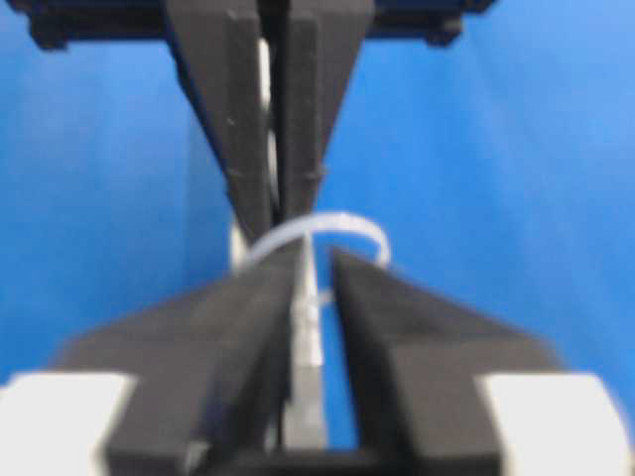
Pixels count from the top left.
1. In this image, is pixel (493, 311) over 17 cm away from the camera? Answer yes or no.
Yes.
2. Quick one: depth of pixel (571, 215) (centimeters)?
It's roughly 27 cm from the lens.
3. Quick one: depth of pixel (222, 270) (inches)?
Its depth is about 10 in.
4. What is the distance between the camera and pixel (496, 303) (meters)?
Estimated at 0.25 m.
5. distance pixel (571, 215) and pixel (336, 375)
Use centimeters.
It's about 13 cm.
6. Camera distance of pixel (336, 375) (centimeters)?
Depth: 23 cm.
